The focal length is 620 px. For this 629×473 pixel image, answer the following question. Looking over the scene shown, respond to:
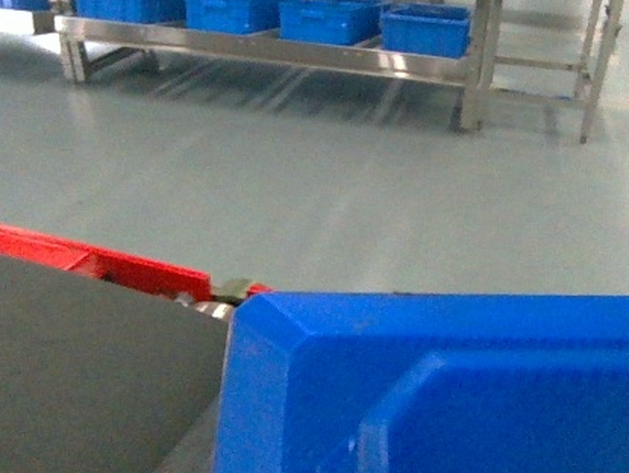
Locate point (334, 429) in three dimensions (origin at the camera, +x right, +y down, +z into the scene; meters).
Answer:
(0.002, 0.020, 0.065)

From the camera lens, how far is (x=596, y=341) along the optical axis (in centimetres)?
6.5

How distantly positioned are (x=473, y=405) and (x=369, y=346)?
14 mm

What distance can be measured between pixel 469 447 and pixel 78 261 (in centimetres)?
48.5

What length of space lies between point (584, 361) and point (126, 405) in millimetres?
359

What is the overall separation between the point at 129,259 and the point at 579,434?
0.480m

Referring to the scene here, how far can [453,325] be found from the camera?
0.228ft

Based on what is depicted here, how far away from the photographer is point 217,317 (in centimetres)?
45.8

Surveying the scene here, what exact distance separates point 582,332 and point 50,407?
0.364 m

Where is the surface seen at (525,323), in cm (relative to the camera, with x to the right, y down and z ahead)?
(2.4, 1.0, 6.9)

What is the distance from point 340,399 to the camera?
0.219ft

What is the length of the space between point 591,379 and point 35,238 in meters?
0.533

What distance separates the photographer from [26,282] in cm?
46.7

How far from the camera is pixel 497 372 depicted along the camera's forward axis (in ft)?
0.199

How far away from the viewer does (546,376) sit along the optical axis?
6.0cm

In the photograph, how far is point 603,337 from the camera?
0.217 ft

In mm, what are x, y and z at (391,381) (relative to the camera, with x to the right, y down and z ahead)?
(8, 16, 67)

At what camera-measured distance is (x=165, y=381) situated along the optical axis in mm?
404
